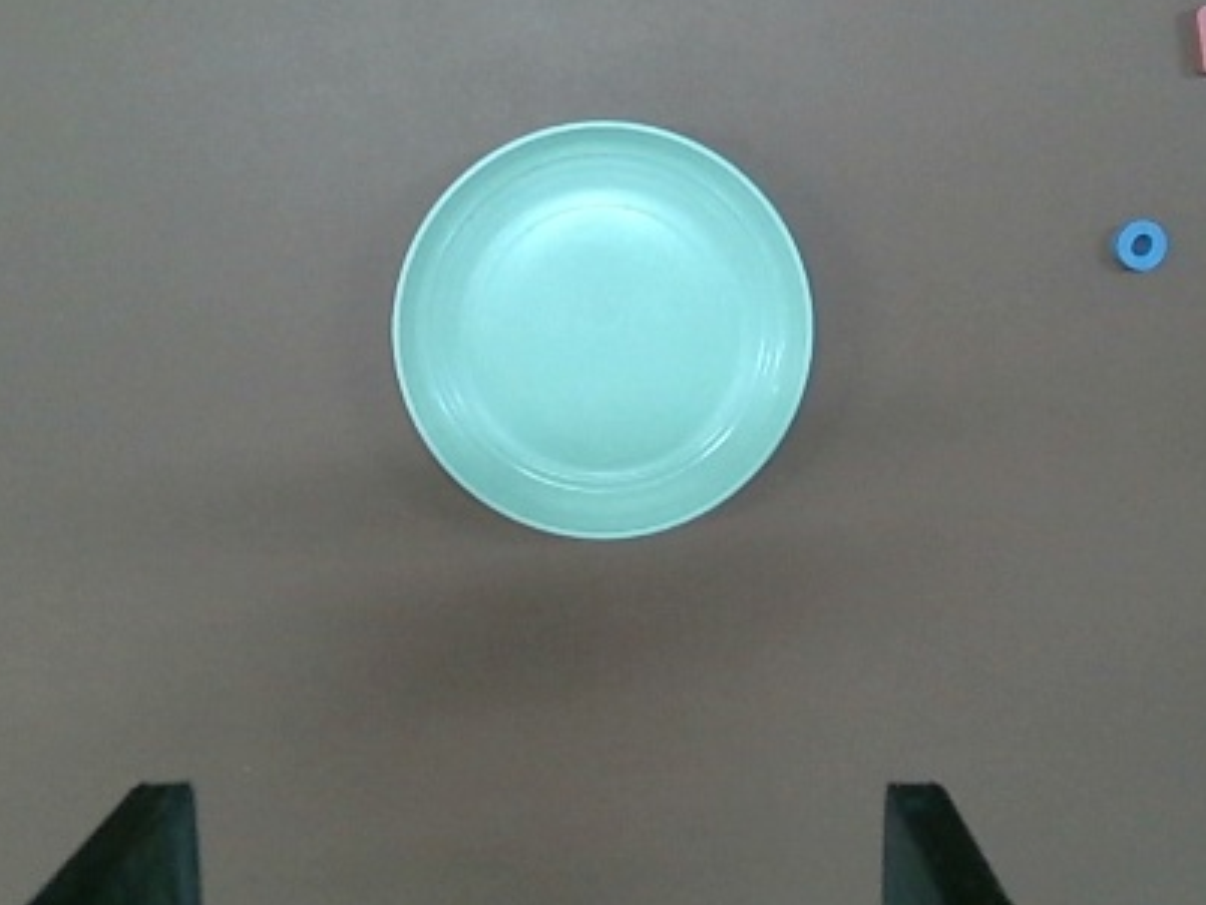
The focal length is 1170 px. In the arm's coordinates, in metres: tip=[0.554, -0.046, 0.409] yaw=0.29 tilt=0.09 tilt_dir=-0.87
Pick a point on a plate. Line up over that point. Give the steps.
Plate: at (603, 311)
Going straight down, the gripper lands at: (566, 354)
Error right in the image ≈ 0.019 m
Error up in the image ≈ 0.021 m
Image right, in the arm's axes = (cos(yaw), sin(yaw)) = (cos(0.29), sin(0.29)) = (0.958, 0.286)
Image up, in the arm's axes = (-sin(yaw), cos(yaw)) = (-0.286, 0.958)
Move = error right * image right + error up * image up = 0.019 * (0.958, 0.286) + 0.021 * (-0.286, 0.958) = (0.012, 0.026) m
New position = tip + move = (0.554, -0.046) + (0.012, 0.026) = (0.566, -0.020) m
Length of the move = sqrt(0.012^2 + 0.026^2) = 0.029 m
Lined up before the move (within 0.02 m)? 0.029 >= 0.02, so no
